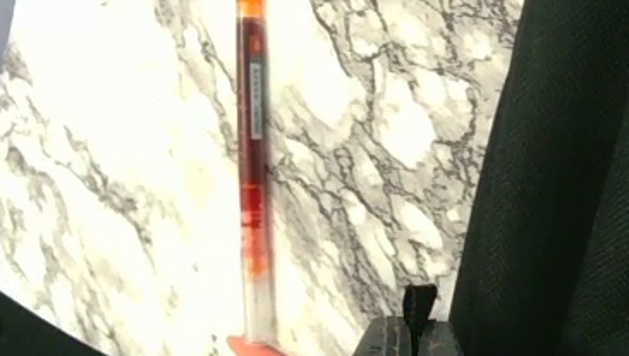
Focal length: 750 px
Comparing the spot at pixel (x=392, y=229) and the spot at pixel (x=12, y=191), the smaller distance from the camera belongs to the spot at pixel (x=392, y=229).
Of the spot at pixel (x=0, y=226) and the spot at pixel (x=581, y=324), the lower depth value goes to the spot at pixel (x=581, y=324).
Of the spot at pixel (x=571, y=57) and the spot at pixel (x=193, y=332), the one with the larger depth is the spot at pixel (x=193, y=332).
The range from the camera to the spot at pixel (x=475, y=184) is 0.235 m.
